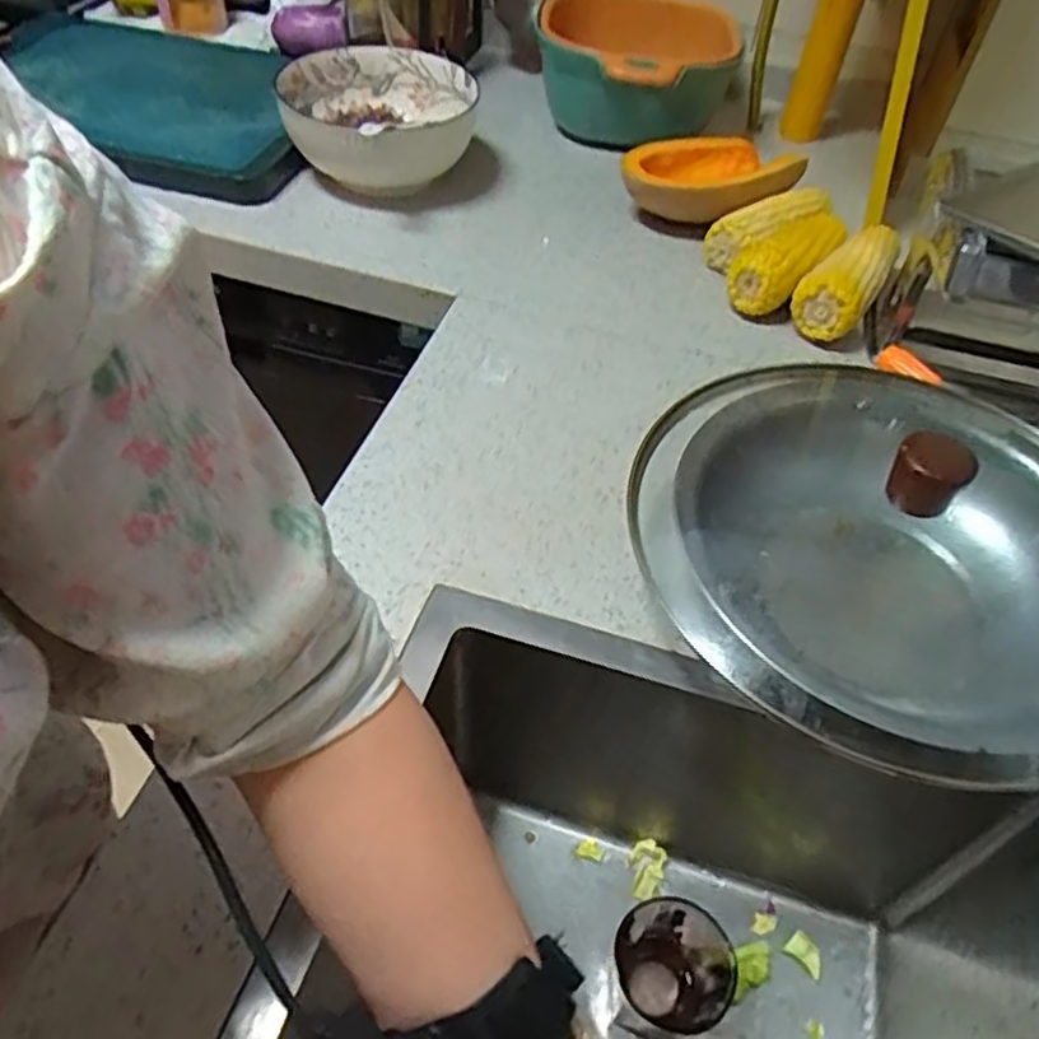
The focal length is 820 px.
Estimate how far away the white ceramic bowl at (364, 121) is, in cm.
86.1
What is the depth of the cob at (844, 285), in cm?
75.4
